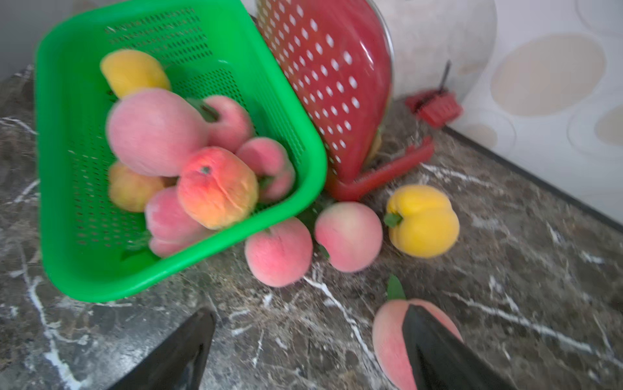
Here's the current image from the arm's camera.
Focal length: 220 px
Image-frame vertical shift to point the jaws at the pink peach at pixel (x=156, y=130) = up
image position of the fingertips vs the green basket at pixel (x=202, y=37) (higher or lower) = lower
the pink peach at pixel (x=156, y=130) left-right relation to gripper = left
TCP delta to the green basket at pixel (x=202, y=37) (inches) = 7.3 to the left; 5.6 up; 14.8 forward
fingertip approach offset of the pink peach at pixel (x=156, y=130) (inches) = 5.1
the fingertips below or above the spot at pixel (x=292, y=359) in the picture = above
